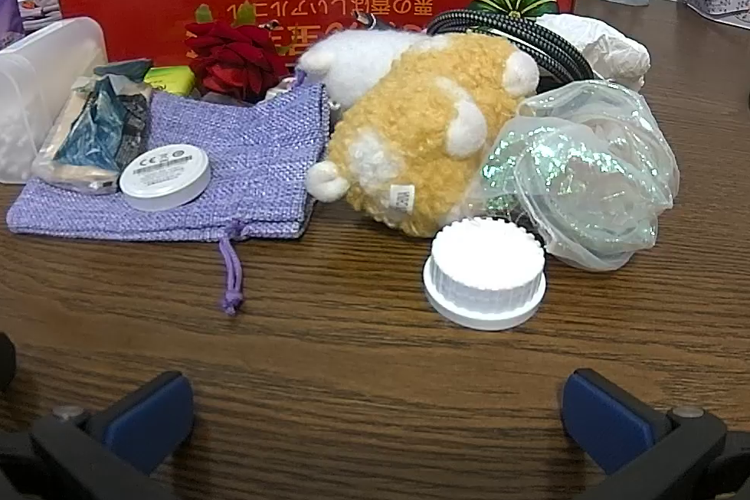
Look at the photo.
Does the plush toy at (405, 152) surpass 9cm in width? no
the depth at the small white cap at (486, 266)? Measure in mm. 176mm
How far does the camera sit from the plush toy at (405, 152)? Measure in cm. 18.5cm
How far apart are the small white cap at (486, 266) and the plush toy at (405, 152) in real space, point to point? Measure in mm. 45mm
